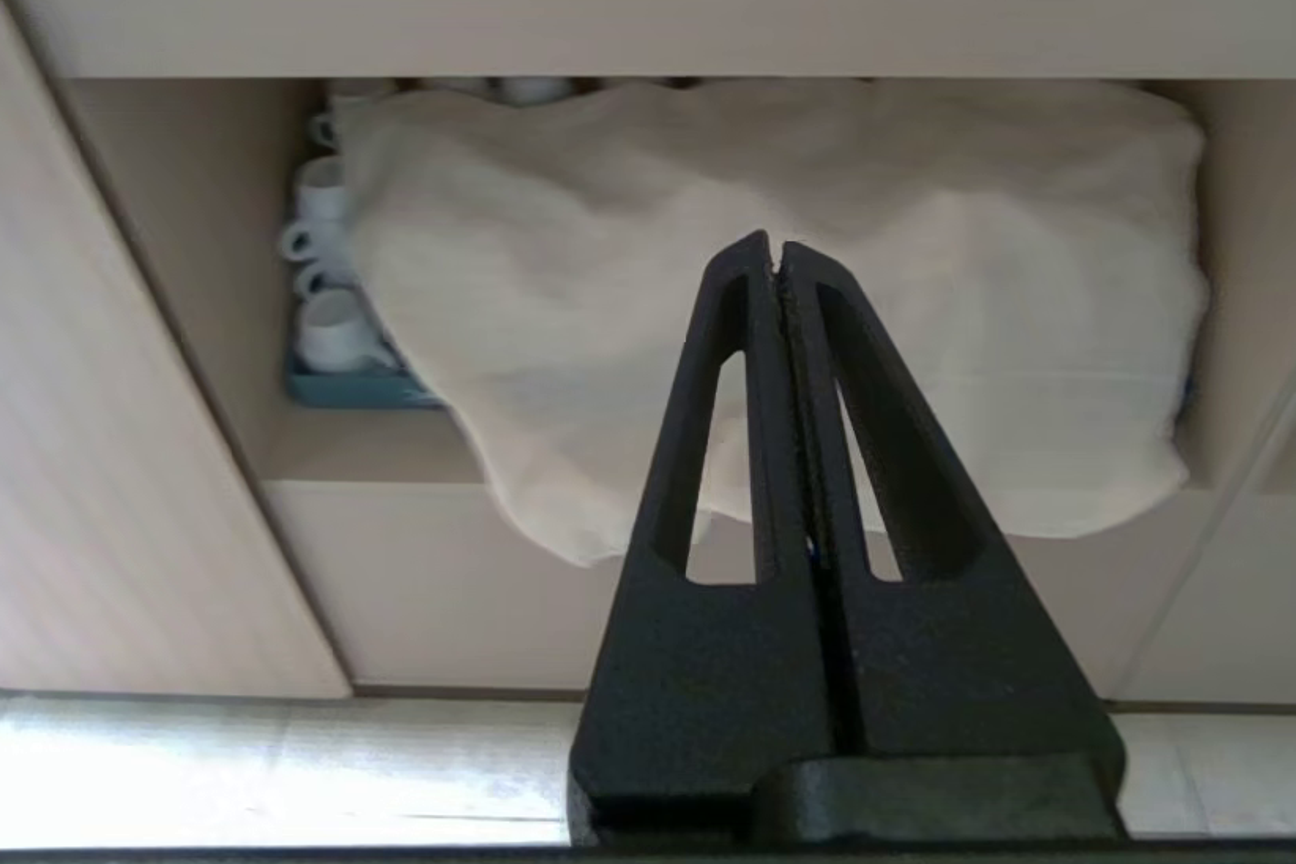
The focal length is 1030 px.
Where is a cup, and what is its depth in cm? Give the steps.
Position in the image: (339, 341)
Endpoints: (341, 288), (347, 372)
Apparent span = sqrt((347 - 341)^2 + (372 - 288)^2) = 84 px
Physical span: about 7.4 cm
Distance from the camera = focal length * physical span / apparent span = 1030 * 7.4 / 84 = 90.7 cm
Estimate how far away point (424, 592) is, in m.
0.98
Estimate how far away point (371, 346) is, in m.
0.91
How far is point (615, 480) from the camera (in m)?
0.87
